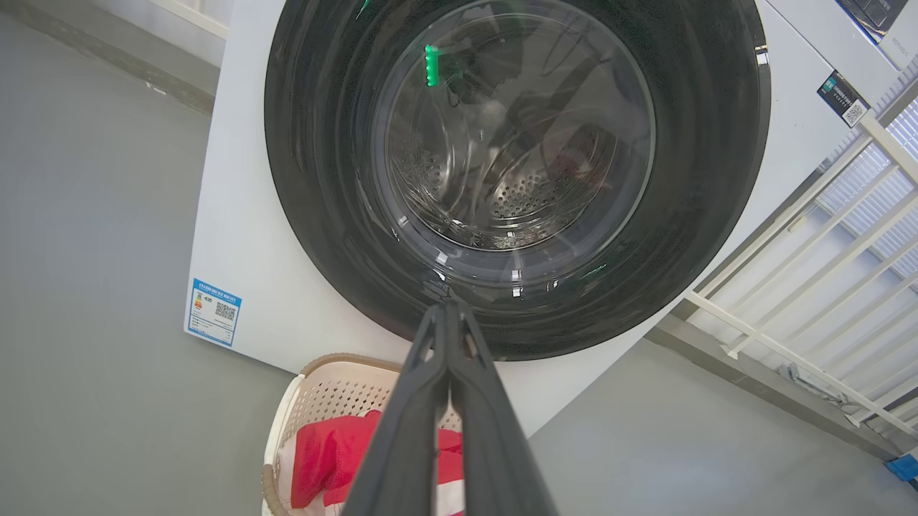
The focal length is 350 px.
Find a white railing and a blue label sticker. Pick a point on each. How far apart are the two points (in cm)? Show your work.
White railing: pixel (807, 303), depth ≈ 109.5 cm
Blue label sticker: pixel (215, 307), depth ≈ 45.0 cm
Offset across the image ≈ 146.0 cm
Depth offset = 109.5 − 45.0 = 64.5 cm
Distance = √(offset across the image² + depth offset²) = √(146.0² + 64.5²) = 159.6 cm
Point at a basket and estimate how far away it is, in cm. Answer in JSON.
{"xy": [342, 385], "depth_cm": 45.2}
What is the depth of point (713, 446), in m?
0.96
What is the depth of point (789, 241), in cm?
104.7
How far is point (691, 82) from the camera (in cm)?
28.8
